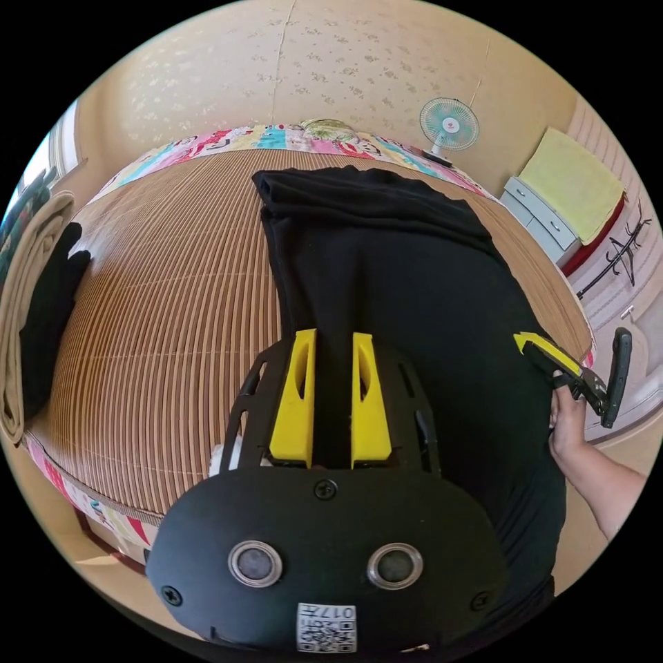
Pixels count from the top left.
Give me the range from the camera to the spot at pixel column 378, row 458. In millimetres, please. Approximately 61 millimetres
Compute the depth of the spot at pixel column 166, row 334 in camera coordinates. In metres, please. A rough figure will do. Approximately 0.14 metres
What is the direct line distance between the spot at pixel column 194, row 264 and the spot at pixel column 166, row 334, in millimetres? Approximately 91 millimetres
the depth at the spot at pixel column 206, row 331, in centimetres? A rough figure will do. Approximately 15 centimetres
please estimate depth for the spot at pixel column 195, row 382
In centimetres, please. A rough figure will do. Approximately 13 centimetres
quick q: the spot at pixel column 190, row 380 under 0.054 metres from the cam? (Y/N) N
